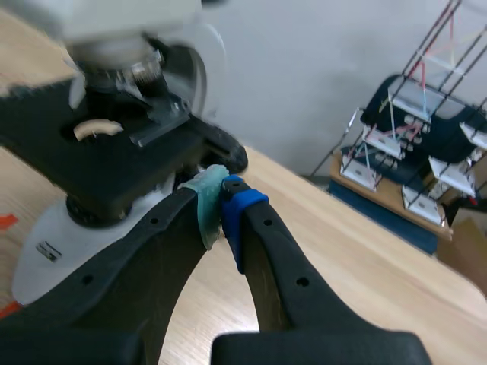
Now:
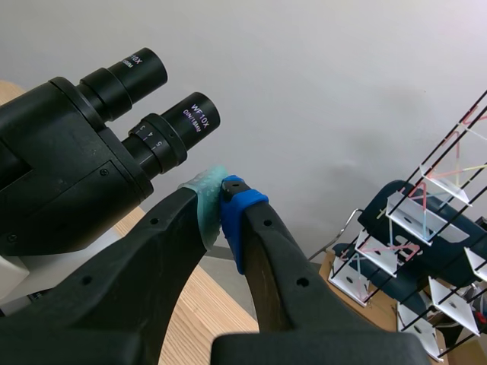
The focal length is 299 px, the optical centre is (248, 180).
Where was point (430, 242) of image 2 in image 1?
[430, 121]
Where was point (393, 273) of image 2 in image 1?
[398, 155]
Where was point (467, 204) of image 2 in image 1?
[462, 75]
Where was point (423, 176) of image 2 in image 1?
[421, 55]
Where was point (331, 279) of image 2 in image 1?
[342, 173]
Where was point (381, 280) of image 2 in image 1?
[386, 168]
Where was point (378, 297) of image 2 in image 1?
[385, 184]
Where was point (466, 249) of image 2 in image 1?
[461, 123]
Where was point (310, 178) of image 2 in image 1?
[311, 87]
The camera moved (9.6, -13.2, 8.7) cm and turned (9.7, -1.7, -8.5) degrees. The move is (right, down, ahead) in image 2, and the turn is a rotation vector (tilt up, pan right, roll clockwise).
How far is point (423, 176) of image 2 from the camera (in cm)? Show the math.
Same point in image 1: (421, 55)
Lens distortion: small
Corrected for the turn = (421, 55) rotated by (-9.7, 1.7, 8.5) degrees = (437, 135)
Parallax in y = 135 − 176 = -41 px
Pixels from centre = 135 − 180 = -45 px
Depth = (focal length × move down − pixels from centre × move ahead) ÷ parallax = (299 × (-13.2) − (-45) × 8.7) ÷ (-41) = (-3946.8 − (-391.5)) ÷ (-41) = -3555.3 ÷ (-41) = 86.7 cm
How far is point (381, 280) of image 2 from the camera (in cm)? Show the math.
Same point in image 1: (386, 168)
Lens distortion: small
Corrected for the turn = (386, 168) rotated by (-9.7, 1.7, 8.5) degrees = (395, 241)
Parallax in y = 241 − 280 = -39 px
Pixels from centre = 241 − 180 = 61 px
Depth = (focal length × move down − pixels from centre × move ahead) ÷ parallax = (299 × (-13.2) − 61 × 8.7) ÷ (-39) = (-3946.8 − 530.7) ÷ (-39) = -4477.5 ÷ (-39) = 114.8 cm
